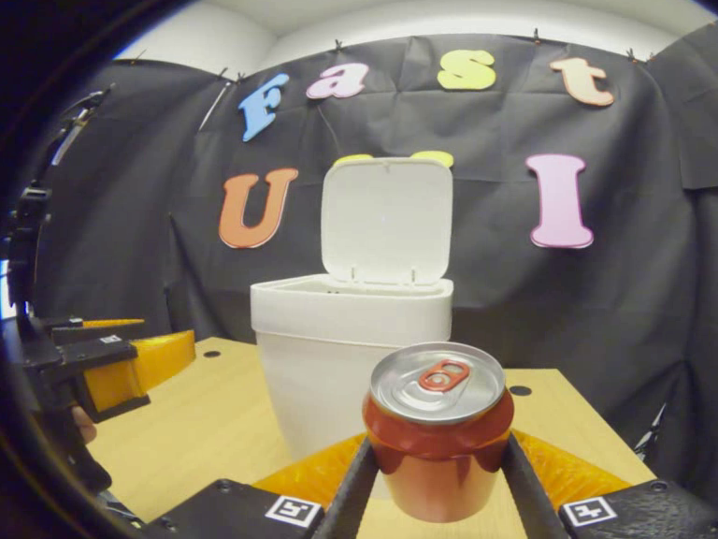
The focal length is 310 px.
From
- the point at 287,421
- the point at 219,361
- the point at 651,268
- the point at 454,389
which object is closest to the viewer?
the point at 454,389

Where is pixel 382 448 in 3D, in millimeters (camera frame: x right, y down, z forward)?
(4, 78, 98)

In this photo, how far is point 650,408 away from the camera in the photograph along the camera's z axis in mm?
471

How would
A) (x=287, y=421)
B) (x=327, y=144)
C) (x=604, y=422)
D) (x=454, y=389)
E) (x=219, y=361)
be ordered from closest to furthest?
(x=454, y=389) → (x=287, y=421) → (x=604, y=422) → (x=219, y=361) → (x=327, y=144)

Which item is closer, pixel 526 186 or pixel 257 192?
pixel 526 186

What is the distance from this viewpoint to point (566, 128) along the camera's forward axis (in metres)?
0.618

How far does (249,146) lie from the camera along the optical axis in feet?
3.416

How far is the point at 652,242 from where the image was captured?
0.507 metres

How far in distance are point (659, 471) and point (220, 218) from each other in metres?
1.831

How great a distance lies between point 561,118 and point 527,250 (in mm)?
492

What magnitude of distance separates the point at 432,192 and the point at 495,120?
576mm

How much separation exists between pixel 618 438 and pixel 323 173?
1065 mm

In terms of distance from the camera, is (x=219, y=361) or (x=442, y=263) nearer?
(x=442, y=263)

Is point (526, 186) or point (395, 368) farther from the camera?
point (526, 186)

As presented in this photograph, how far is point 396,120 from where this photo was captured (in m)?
0.838

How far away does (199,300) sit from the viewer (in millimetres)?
1068

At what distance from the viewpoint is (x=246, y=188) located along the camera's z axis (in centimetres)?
101.4

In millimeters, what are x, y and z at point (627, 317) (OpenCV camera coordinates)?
(691, 127, 540)

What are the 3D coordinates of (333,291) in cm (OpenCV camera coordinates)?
(-3.9, 3.6, 45.1)

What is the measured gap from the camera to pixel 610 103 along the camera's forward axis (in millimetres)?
532

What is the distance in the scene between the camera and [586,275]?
0.598m

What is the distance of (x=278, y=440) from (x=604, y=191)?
3.199 ft

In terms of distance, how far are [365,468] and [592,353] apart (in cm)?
79.7
